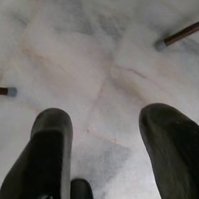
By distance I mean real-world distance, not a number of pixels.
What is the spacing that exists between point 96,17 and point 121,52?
0.129 meters

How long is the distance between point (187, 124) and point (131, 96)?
1.964 feet

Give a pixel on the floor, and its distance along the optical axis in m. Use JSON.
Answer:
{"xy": [85, 47], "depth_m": 0.691}

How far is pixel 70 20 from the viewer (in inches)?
27.66

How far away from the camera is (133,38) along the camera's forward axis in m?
0.701

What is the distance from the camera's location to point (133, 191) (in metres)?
0.632

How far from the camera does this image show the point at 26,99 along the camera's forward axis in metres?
0.659

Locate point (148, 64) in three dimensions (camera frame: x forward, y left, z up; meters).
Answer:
(0.690, -0.137, 0.097)

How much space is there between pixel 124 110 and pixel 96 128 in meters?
0.091

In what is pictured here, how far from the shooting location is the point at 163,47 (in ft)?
2.297

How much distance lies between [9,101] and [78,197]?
31.9 cm

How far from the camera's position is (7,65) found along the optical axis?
67.3 cm

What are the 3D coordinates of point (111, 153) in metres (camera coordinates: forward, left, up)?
(0.645, -0.031, -0.147)

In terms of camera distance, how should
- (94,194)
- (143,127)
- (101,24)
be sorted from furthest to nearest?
1. (101,24)
2. (94,194)
3. (143,127)

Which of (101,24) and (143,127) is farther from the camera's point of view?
(101,24)

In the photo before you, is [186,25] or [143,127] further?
[186,25]

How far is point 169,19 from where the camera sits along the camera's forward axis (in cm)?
71.4

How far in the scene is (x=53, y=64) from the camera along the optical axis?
0.680 metres
